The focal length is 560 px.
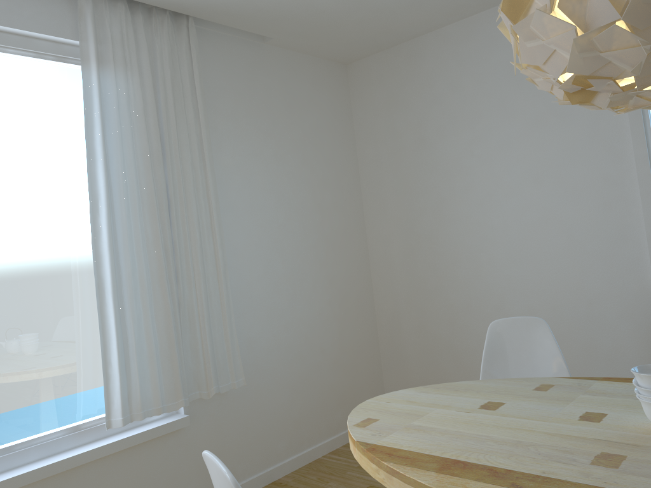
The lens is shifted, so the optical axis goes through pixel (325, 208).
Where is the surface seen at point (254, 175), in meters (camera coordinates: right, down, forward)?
(-0.44, -0.20, 3.50)

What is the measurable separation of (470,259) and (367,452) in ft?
7.36

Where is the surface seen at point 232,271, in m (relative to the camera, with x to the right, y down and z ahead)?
(-0.54, 0.37, 3.28)

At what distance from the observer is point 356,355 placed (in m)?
3.99

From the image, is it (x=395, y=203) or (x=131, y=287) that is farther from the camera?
(x=395, y=203)

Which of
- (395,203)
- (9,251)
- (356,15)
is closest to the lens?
(9,251)

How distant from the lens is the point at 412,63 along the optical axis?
394cm

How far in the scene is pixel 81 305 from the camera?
2699mm

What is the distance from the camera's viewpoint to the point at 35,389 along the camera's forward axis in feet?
8.21

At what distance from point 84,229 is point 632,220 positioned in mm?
2851

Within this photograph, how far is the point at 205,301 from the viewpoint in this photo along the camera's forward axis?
2.99 metres

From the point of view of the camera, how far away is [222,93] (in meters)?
3.40

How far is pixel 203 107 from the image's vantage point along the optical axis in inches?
125

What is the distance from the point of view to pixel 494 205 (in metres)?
3.56

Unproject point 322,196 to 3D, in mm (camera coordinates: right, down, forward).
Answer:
(-24, -87, 3935)

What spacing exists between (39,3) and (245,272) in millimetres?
1748

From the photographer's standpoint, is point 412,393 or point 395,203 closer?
point 412,393

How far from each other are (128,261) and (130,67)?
0.99m

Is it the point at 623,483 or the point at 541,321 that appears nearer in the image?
the point at 623,483

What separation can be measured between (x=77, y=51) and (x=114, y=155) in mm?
572

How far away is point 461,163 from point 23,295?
2631 millimetres

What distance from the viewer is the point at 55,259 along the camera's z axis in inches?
104

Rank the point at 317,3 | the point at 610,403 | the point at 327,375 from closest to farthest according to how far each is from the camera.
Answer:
1. the point at 610,403
2. the point at 317,3
3. the point at 327,375
